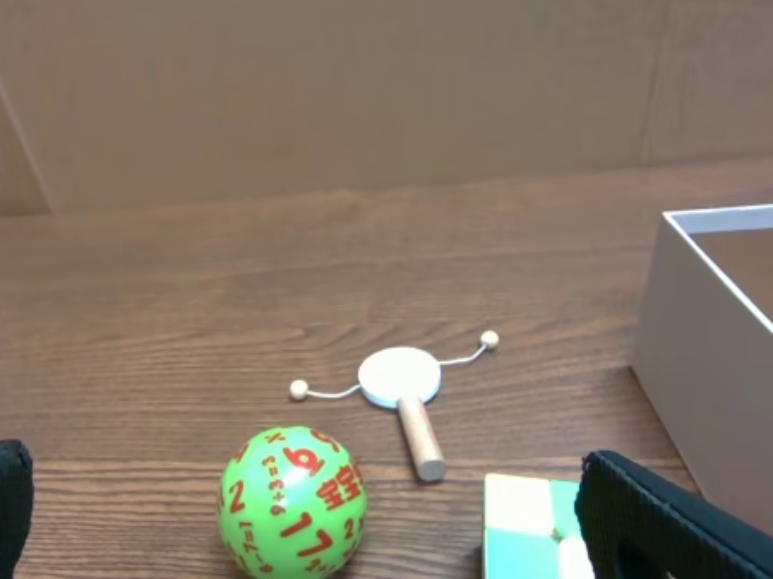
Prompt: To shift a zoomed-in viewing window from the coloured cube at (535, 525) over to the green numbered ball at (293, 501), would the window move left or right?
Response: left

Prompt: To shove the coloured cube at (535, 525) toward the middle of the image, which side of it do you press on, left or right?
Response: right

